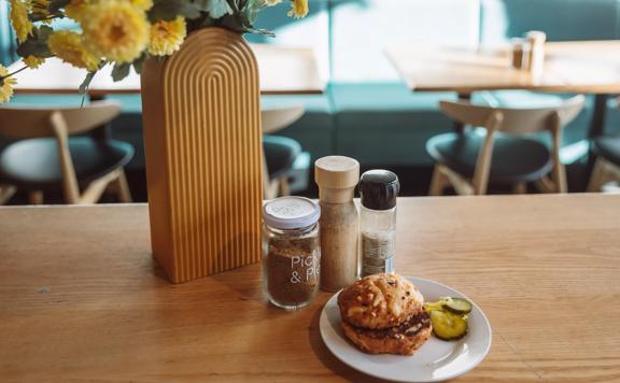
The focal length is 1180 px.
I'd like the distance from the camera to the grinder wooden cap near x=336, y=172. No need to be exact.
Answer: Approx. 137 cm
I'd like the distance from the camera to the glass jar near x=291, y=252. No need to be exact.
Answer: Approx. 136 cm
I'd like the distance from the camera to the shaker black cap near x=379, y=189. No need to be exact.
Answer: Approx. 138 cm
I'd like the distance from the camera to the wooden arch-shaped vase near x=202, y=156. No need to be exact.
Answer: Approx. 141 cm
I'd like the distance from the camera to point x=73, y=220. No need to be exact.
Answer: Approx. 163 cm
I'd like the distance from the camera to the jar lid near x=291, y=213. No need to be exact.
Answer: Approx. 136 cm
